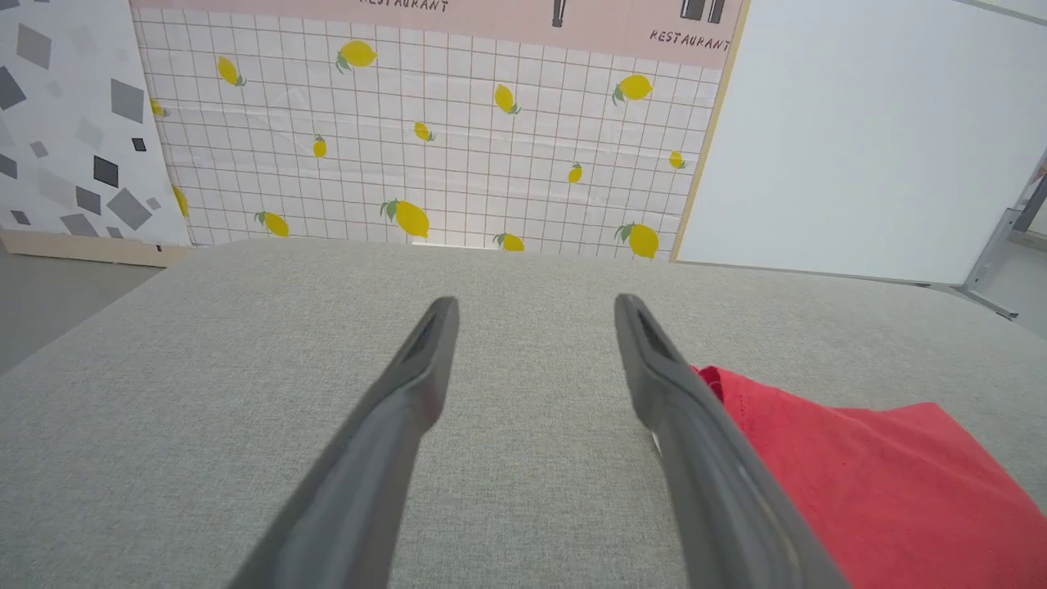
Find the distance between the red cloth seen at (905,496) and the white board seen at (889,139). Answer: 51.3 inches.
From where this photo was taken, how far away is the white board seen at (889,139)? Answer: 42.0 inches.
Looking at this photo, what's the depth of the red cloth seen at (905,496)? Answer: 7.7 inches.
